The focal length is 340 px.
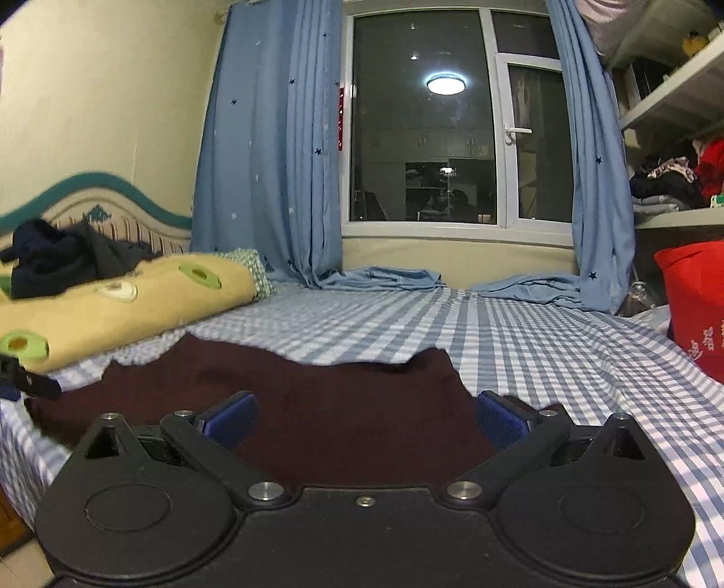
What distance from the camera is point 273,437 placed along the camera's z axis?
1.075ft

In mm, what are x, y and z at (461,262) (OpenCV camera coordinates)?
(449, -236, 1540)

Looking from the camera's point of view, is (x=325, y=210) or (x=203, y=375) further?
(x=325, y=210)

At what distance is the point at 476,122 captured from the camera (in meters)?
1.509

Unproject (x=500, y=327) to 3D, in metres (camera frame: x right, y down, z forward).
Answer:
(0.349, 0.039, 0.832)

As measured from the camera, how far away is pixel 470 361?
0.600 metres

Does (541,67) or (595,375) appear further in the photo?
(541,67)

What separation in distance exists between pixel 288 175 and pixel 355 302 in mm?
794

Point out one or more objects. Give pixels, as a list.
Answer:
- red bag [693, 307]

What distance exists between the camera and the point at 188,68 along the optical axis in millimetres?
1468

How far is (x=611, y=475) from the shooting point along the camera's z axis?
0.163ft

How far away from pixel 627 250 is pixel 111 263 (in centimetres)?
177.7

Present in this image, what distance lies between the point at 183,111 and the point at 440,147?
1.518 m

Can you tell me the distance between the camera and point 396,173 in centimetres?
168.4

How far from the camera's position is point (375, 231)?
1.635 m

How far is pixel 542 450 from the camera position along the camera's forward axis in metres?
0.068

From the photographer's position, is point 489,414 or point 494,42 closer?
point 489,414

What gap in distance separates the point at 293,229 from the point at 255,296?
524 millimetres
